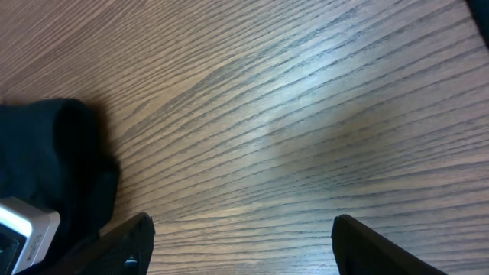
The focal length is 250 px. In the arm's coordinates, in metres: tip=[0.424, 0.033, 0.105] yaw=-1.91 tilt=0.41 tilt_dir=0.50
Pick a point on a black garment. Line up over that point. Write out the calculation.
Black garment: pixel (58, 173)
Spot straight below the gripper: (285, 158)
Offset right in the picture ≈ -0.192 m
Offset up in the picture ≈ -0.018 m
Picture right, in the arm's axes = (cos(yaw), sin(yaw)) = (cos(-1.91), sin(-1.91)) = (-0.333, -0.943)
Picture up, in the arm's axes = (-sin(yaw), cos(yaw)) = (0.943, -0.333)
Move = offset right × picture right + offset up × picture up = -0.192 × (-0.333, -0.943) + (-0.018) × (0.943, -0.333) = (0.047, 0.187) m
New position = tip + move = (0.424, 0.033) + (0.047, 0.187) = (0.471, 0.220) m
Length of the move = √(0.047² + 0.187²) = 0.193 m
Lined up before the move (within 0.02 m)? 0.193 ≥ 0.02, so no
